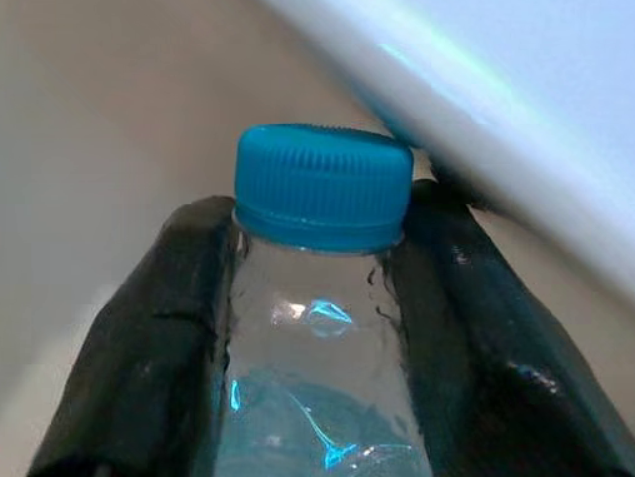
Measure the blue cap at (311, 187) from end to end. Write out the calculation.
Real span ~ 2.7 cm
Endpoints: (235, 181), (408, 196)
Span in pixels = sqrt((408 - 235)**2 + (196 - 181)**2) = 174 px
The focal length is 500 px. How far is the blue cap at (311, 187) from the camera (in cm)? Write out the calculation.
Distance = focal length * real span / span in pixels = 500 * 2.7 / 174 = 7.8 cm
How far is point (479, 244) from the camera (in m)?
0.071
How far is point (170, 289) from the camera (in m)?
0.066
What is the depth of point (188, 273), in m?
0.068
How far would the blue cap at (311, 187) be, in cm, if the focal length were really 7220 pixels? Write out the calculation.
Distance = focal length * real span / span in pixels = 7220 * 2.7 / 174 = 112.0 cm
